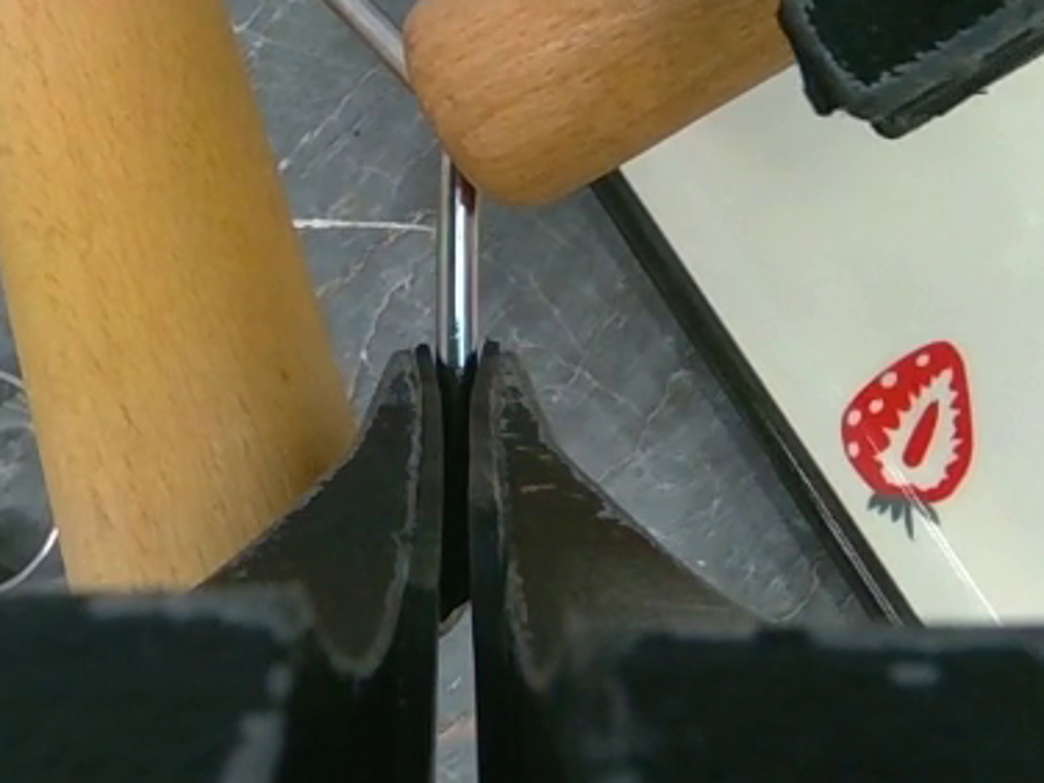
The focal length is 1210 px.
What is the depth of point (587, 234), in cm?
31.7
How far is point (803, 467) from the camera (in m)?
0.280
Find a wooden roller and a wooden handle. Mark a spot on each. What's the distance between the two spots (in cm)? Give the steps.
Wooden roller: pixel (595, 34), depth: about 12.6 cm
Wooden handle: pixel (187, 392), depth: about 13.6 cm
Difference across the image: about 5.9 cm
Depth difference = 13.6 - 12.6 = 1.0 cm
Total distance = sqrt(difference across the image^2 + depth difference^2) = sqrt(5.9^2 + 1.0^2) = 6.0 cm
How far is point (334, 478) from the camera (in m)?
0.103
